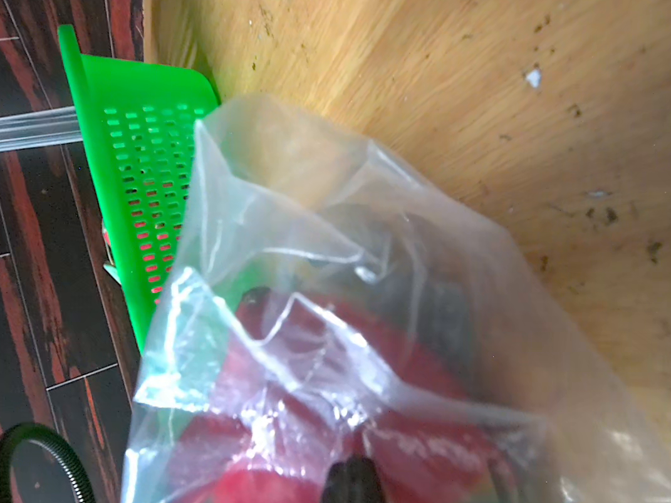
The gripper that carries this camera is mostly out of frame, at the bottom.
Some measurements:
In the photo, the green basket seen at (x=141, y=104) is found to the left of the gripper.
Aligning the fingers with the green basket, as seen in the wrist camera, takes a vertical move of 4 cm up.
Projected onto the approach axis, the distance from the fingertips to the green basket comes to 24 cm.
